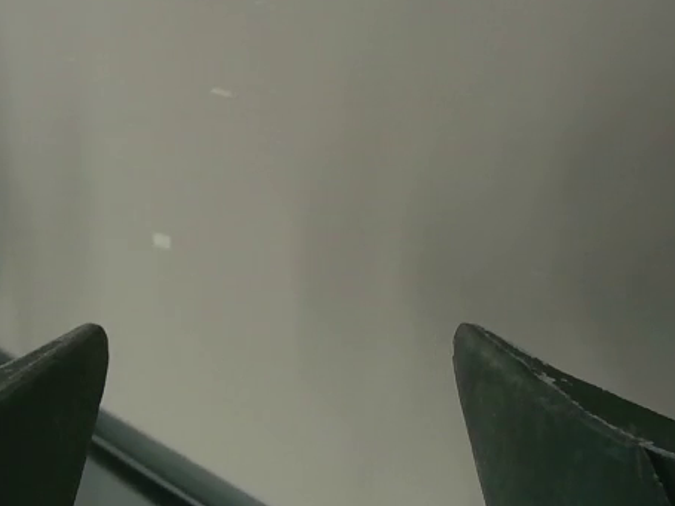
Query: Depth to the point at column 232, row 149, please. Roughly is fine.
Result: 27 cm
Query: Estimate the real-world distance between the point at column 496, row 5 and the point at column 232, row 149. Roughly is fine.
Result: 13 cm
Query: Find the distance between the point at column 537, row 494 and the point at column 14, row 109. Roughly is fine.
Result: 46 cm
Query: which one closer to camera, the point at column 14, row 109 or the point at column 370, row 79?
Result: the point at column 370, row 79
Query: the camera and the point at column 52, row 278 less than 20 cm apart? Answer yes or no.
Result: no
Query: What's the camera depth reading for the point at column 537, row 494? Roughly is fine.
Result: 10 cm
